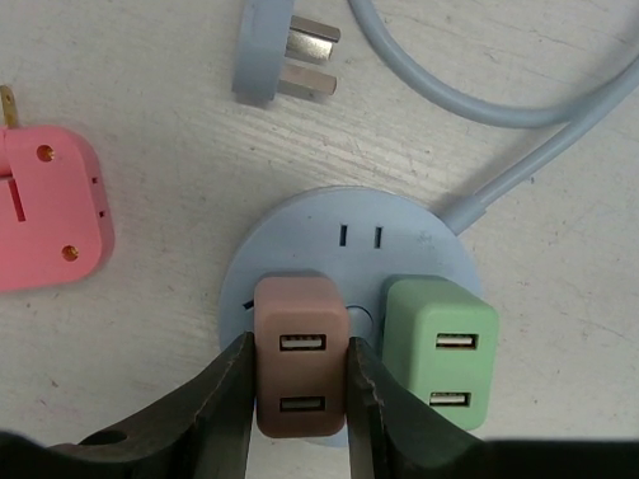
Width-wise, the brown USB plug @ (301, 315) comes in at 2.3 centimeters.
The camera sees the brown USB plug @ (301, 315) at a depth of 13.1 centimeters.
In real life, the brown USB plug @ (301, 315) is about 4.7 centimeters long.
